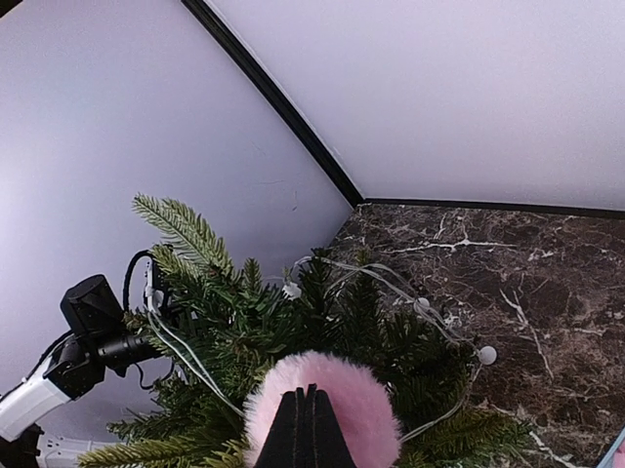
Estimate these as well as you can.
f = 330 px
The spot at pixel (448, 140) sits five hundred sixty-three millimetres from the camera.
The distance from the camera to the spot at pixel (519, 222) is five hundred five millimetres.
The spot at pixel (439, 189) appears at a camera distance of six hundred eighty-eight millimetres.
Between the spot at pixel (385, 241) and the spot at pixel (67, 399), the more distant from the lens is the spot at pixel (385, 241).
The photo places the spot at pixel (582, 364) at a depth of two hundred ninety-four millimetres.
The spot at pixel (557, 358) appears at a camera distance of three hundred twenty-five millimetres.
